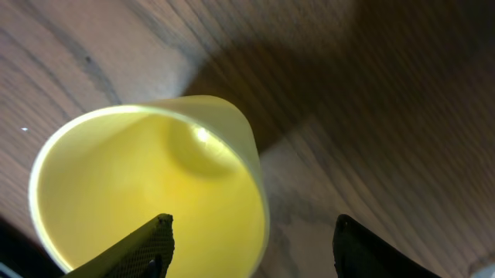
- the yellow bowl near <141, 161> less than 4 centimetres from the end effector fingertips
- Nope
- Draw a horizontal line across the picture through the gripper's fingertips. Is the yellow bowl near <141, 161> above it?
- Yep
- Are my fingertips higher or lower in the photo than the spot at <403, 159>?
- Lower
